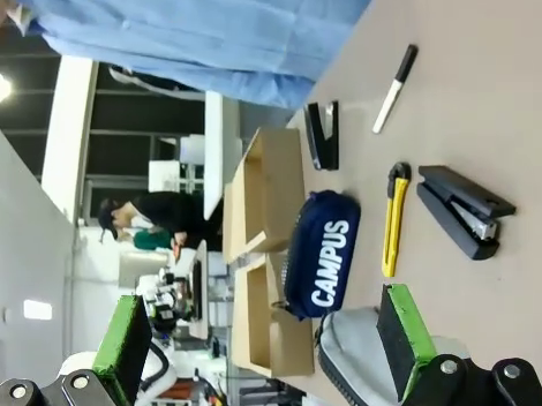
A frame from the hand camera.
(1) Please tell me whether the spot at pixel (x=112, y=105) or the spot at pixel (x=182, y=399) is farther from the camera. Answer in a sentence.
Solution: The spot at pixel (x=112, y=105) is further.
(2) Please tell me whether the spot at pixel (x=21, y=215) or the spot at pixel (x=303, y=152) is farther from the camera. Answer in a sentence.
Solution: The spot at pixel (x=21, y=215) is further.
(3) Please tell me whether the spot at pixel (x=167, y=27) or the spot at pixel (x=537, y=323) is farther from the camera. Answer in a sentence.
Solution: The spot at pixel (x=167, y=27) is further.
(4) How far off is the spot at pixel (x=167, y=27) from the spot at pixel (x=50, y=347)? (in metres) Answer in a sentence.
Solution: It's about 5.25 m.
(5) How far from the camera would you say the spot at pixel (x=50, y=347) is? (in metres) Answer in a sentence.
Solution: It's roughly 4.65 m from the lens.
